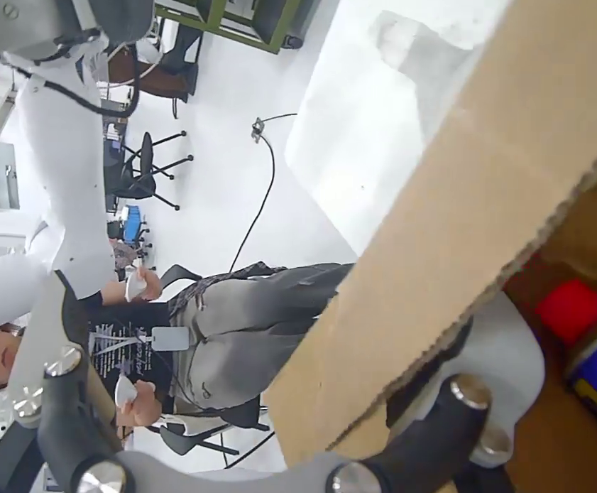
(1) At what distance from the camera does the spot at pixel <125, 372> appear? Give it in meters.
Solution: 0.91 m
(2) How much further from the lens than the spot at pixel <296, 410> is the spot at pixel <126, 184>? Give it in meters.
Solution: 3.12 m
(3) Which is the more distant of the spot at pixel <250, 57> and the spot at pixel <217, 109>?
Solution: the spot at pixel <217, 109>
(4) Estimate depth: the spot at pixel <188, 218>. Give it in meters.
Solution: 3.05 m
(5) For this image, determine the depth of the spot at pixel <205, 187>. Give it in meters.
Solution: 2.77 m
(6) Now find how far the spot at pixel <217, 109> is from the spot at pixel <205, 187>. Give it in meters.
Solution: 0.63 m
